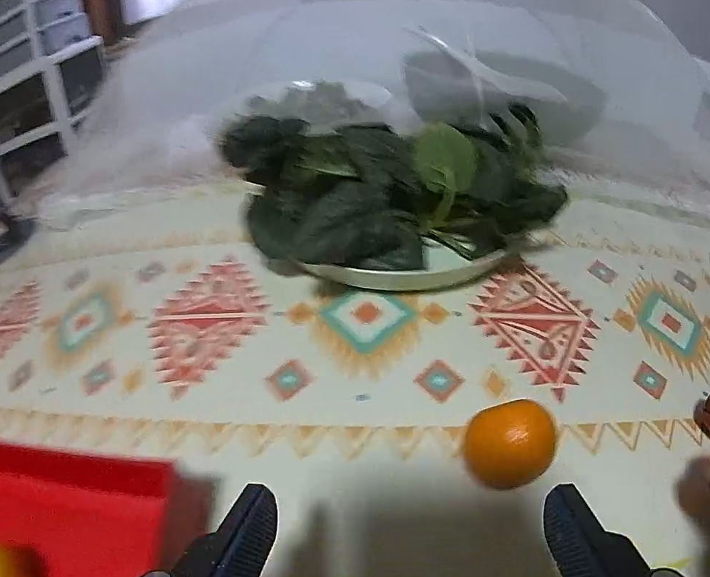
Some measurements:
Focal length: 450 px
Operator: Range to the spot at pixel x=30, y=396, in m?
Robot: 0.209
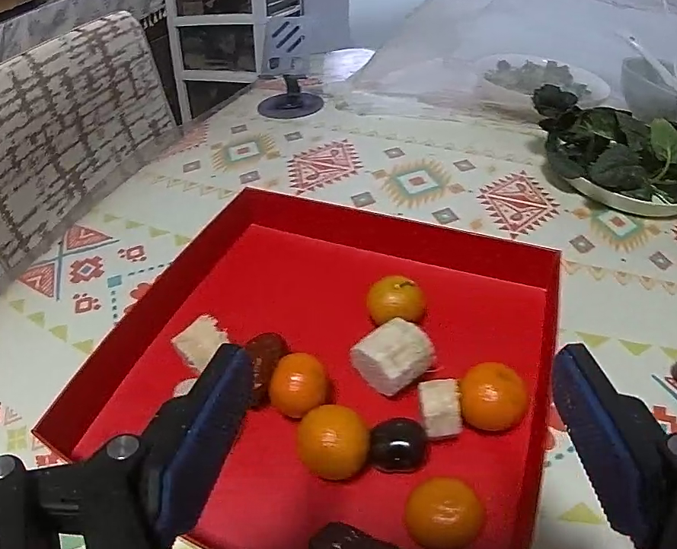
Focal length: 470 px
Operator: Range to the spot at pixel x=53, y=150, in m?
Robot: 0.537
